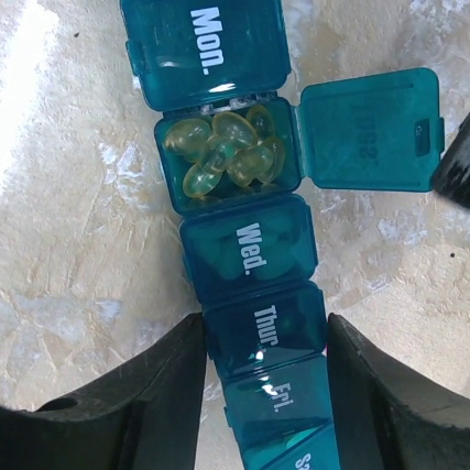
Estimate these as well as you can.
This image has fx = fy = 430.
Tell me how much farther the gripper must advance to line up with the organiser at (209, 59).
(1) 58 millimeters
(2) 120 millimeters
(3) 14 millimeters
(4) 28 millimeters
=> 4
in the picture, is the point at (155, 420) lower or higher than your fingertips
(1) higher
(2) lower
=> 2
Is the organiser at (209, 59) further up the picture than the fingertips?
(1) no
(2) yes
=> 2
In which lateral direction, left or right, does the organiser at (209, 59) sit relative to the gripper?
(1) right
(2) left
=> 2
